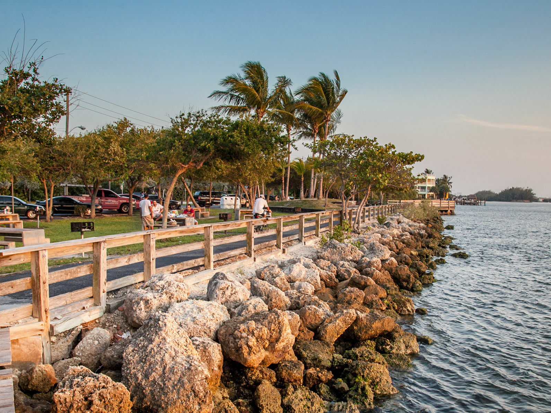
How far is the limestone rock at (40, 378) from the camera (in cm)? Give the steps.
Edges: (18, 378), (56, 378)
Real span ≈ 39.1 cm
Span in pixels = 56 - 18 = 38 px
Focal length ≈ 430 px
Distance from the camera = focal length · real span / span in pixels = 430 · 39.1 / 38 = 442.4 cm
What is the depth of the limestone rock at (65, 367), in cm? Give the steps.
Edges: (56, 377), (80, 358)
Real span ≈ 34.9 cm
Span in pixels = √((80 - 56)² + (377 - 358)²) = 31 px
Distance from the camera = focal length · real span / span in pixels = 430 · 34.9 / 31 = 484.1 cm
